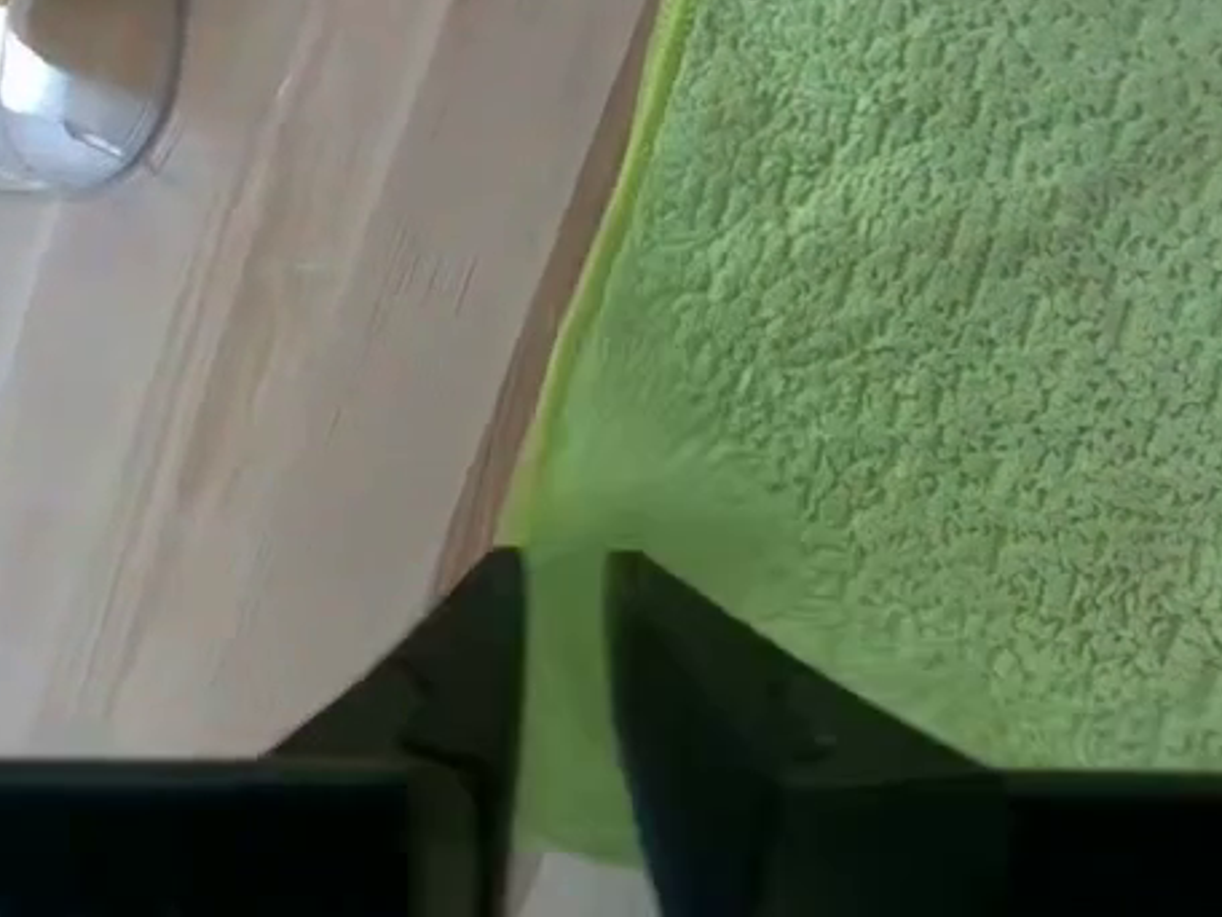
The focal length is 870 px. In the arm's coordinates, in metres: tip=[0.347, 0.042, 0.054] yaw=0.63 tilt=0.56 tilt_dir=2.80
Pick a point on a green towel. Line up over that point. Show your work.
Green towel: at (949, 398)
Spot straight below the gripper: (643, 580)
Offset right in the picture ≈ 0.049 m
Offset up in the picture ≈ 0.028 m
Picture right, in the arm's axes = (cos(yaw), sin(yaw)) = (cos(0.63), sin(0.63)) = (0.808, 0.589)
Picture up, in the arm's axes = (-sin(yaw), cos(yaw)) = (-0.589, 0.808)
Move = offset right × picture right + offset up × picture up = 0.049 × (0.808, 0.589) + 0.028 × (-0.589, 0.808) = (0.023, 0.051) m
New position = tip + move = (0.347, 0.042) + (0.023, 0.051) = (0.370, 0.093) m
Length of the move = √(0.023² + 0.051²) = 0.056 m
Already lined up (within 0.02 m)? 0.056 ≥ 0.02, so no
